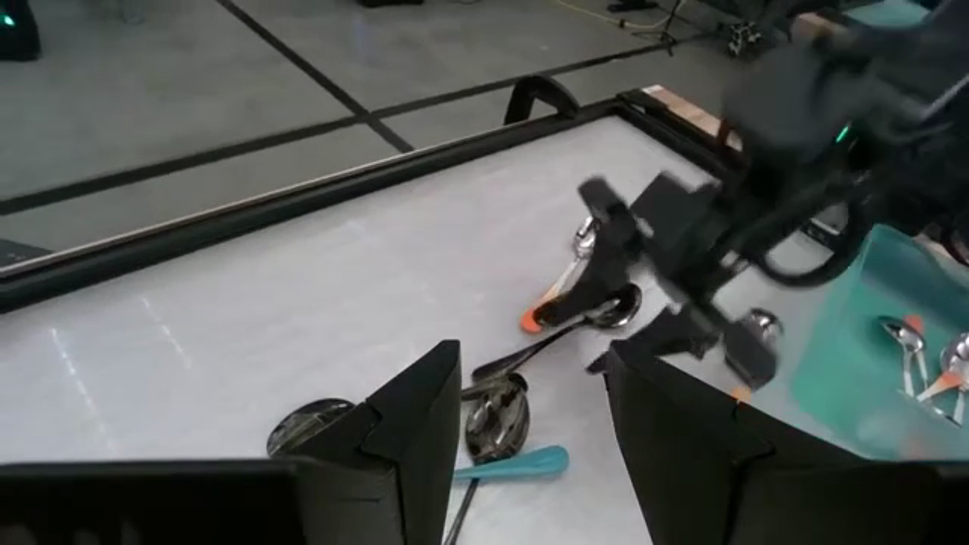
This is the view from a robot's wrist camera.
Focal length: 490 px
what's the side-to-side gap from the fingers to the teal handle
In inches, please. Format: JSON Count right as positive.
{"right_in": 0.9}
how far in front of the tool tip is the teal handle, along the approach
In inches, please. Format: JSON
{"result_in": 5.9}
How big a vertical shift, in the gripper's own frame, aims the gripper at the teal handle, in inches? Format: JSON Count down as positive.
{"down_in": 6.1}
